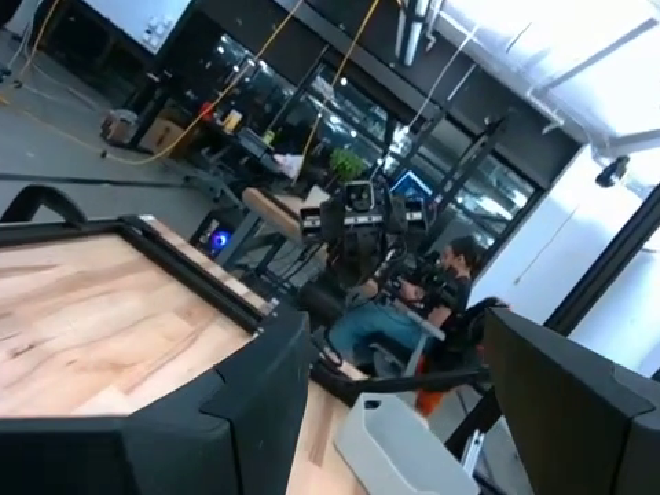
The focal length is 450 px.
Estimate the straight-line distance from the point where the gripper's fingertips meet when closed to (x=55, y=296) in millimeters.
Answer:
563

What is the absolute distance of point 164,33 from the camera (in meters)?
4.587

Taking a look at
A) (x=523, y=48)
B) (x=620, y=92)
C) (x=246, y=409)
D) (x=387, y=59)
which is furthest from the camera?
(x=387, y=59)

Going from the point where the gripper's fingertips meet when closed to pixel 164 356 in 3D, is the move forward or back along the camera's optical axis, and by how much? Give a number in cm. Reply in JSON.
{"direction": "forward", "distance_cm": 47.7}

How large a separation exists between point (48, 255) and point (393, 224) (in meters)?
0.470

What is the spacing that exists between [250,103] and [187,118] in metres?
0.651

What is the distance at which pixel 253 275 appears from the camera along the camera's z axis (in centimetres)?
292.3

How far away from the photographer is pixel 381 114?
4.517 meters

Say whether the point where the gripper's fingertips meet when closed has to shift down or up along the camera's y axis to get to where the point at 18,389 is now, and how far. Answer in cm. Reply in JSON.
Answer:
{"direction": "down", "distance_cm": 10.7}

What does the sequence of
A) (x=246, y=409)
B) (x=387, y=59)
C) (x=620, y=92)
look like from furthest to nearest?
(x=387, y=59) > (x=620, y=92) > (x=246, y=409)

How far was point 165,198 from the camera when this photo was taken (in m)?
3.936

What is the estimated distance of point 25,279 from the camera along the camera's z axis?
0.544m

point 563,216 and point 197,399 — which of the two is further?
point 563,216

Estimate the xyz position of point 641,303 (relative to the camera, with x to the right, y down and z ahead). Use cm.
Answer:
(280.1, 50.1, 380.5)

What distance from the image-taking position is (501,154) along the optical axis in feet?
14.949

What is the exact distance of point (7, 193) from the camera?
7.973 feet

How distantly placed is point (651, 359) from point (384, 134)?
3236 millimetres

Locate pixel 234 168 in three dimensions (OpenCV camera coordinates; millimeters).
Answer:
(-941, -784, 4491)

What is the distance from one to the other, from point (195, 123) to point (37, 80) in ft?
5.193

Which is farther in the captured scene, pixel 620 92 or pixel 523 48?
pixel 523 48

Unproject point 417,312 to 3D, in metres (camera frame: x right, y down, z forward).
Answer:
(0.477, 0.355, 2.395)

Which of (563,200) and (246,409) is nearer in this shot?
(246,409)

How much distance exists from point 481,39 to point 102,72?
3.979 meters

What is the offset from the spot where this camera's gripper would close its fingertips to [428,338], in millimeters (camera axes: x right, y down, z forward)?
(537, 493, 2356)

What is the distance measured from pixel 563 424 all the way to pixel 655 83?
4412 millimetres

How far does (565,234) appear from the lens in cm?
421.1

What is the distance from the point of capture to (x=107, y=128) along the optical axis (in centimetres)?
425.0
